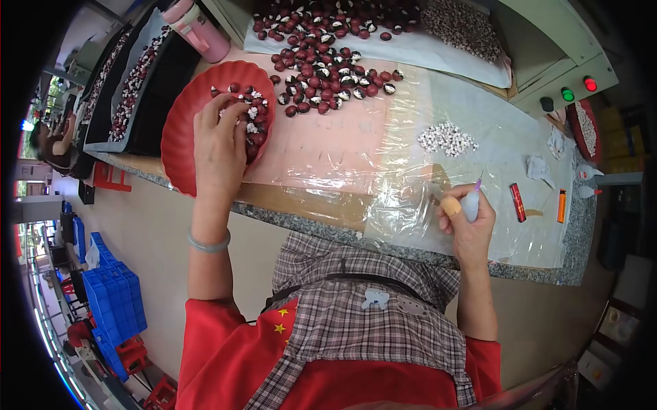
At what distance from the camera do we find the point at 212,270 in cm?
25.4

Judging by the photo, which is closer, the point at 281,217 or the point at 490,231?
the point at 490,231

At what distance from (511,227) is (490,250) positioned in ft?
0.211

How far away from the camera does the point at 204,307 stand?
230 mm

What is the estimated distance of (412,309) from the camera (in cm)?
23.6

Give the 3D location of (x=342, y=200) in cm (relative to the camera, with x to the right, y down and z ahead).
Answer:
(0.8, -0.8, 31.8)

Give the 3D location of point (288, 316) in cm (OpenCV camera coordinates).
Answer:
(-5.8, 13.2, 22.2)

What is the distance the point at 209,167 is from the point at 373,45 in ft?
1.101

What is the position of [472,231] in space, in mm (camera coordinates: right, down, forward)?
(168, 31, 221)

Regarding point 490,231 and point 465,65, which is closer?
point 490,231

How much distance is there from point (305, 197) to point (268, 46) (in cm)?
31.2

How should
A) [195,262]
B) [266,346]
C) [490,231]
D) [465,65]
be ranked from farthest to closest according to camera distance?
[465,65]
[195,262]
[490,231]
[266,346]

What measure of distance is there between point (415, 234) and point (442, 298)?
0.741 ft

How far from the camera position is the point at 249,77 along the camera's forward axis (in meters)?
0.307

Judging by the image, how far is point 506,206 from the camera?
0.983 ft

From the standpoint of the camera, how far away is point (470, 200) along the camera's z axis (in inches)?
8.43

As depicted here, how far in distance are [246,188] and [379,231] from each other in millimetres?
230

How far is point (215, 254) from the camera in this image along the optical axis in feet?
0.821

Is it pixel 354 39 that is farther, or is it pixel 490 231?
pixel 354 39

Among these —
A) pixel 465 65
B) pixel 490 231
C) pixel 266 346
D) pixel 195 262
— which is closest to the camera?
pixel 266 346

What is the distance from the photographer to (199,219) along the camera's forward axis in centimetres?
22.7

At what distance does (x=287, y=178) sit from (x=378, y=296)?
218 mm

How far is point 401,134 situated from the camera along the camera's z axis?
1.007 feet
